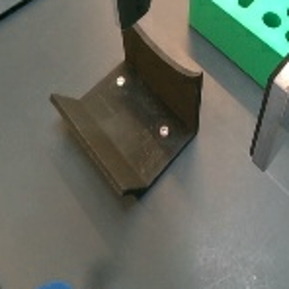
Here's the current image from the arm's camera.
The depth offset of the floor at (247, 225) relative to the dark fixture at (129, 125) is -0.051 meters.
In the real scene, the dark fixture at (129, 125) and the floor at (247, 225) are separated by 0.148 meters, point to point.
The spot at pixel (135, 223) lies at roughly 0.305 meters from the camera.
